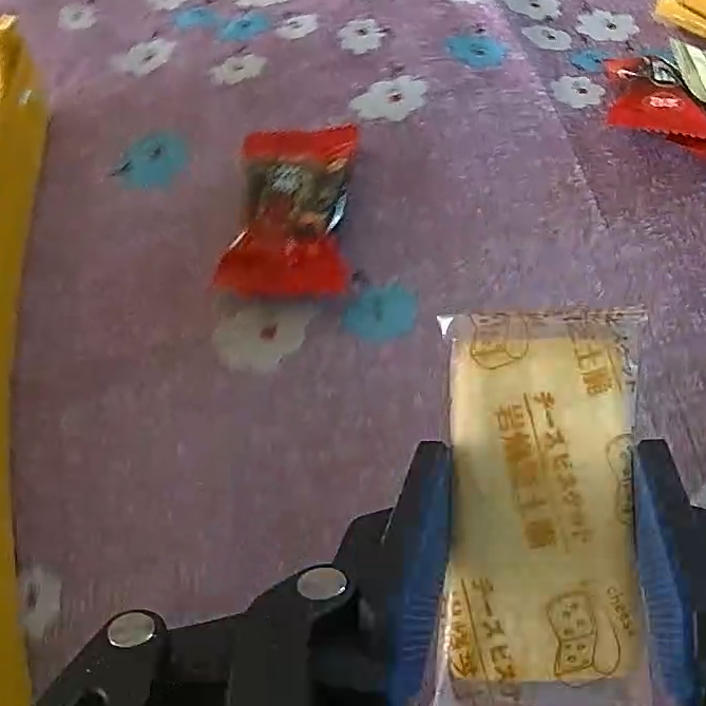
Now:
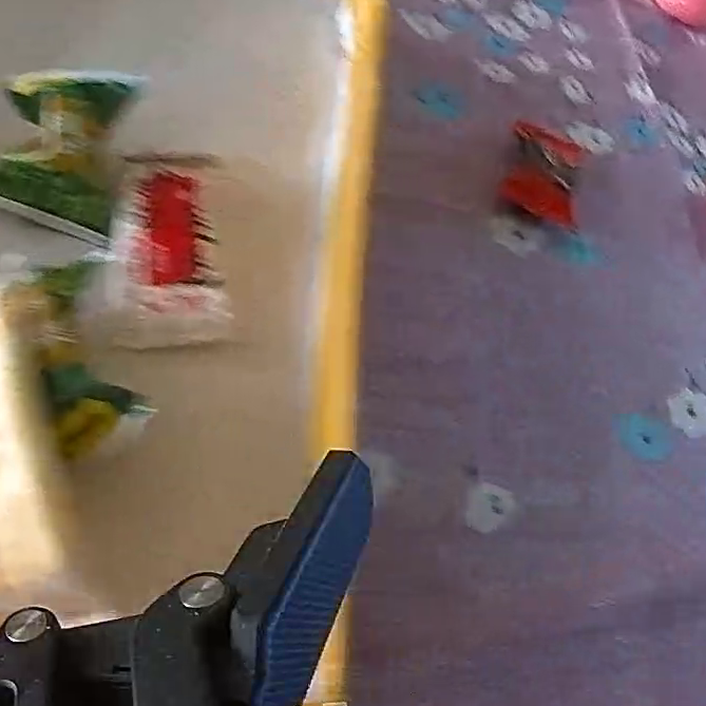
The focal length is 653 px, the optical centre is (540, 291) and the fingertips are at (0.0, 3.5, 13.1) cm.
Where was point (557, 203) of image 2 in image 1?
[307, 259]
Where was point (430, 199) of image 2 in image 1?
[129, 339]
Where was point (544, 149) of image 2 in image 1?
[286, 168]
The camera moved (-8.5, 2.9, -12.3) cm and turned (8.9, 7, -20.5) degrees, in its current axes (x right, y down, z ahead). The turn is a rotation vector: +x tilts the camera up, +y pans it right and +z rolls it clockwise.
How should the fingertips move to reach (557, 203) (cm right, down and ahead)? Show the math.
In image 1: (307, 259)
Lens distortion: small
Corrected for the turn = (307, 259) rotated by (-8.9, -7, 20.5) degrees = (225, 261)
Parallax in x = 225 - 557 = -332 px
Pixels from centre = 225 - 540 = -315 px
Depth = (focal length × move right - pixels from centre × move ahead) / parallax = (653 × (-8.5) - (-315) × (-12.3)) / (-332) = (-5550.5 - 3874.5) / (-332) = -9425 / (-332) = 28.4 cm
Right of the camera = (x - centre x) × depth / focal length = (557 - 540) × 28.4 / 653 = 0.7 cm
Down from the camera = (y - centre y) × depth / focal length = (203 - 291) × 28.4 / 653 = -3.8 cm
From the fingertips = (right, down, depth) - fingertips = (0.7, -3.8, 28.4) - (0.0, 3.5, 13.1) = (0.7, -7.3, 15.3) cm
Would the fingertips close on that exact spot? no
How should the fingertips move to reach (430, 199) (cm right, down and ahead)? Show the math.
In image 1: (129, 339)
Lens distortion: too large to triangulate
Estimated depth ≈ 26.0 cm
Right of the camera = (x - centre x) × depth / focal length = (430 - 540) × 26.0 / 653 = -4.4 cm
Down from the camera = (y - centre y) × depth / focal length = (199 - 291) × 26.0 / 653 = -3.7 cm
From the fingertips = (right, down, depth) - fingertips = (-4.4, -3.7, 26.0) - (0.0, 3.5, 13.1) = (-4.4, -7.2, 12.9) cm
Would the fingertips close on that exact spot? no
